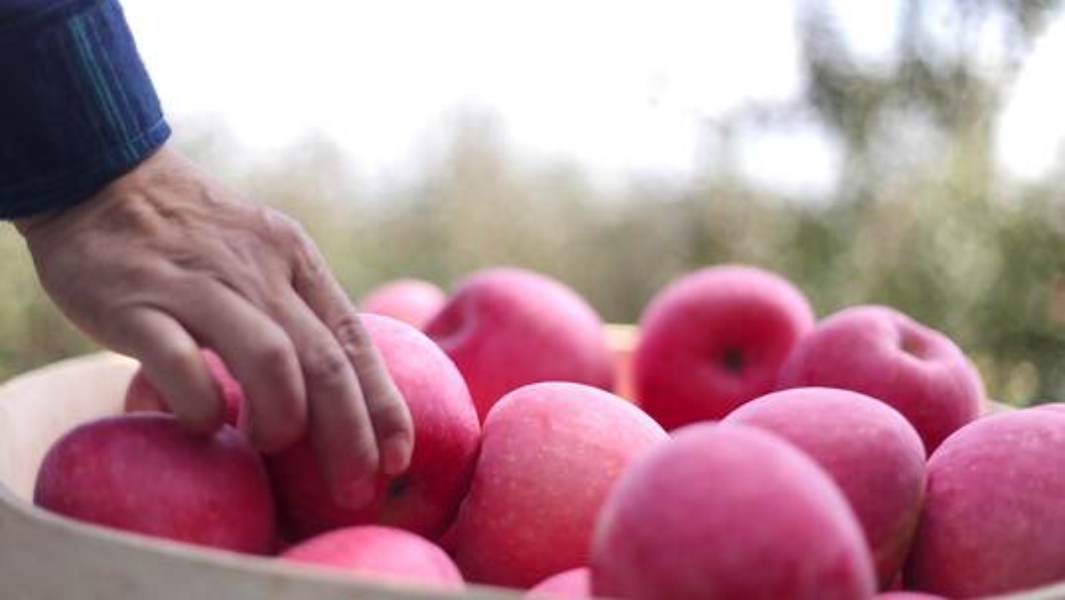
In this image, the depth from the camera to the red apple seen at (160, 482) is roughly 64.2 cm.
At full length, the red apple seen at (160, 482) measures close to 7.8 cm.
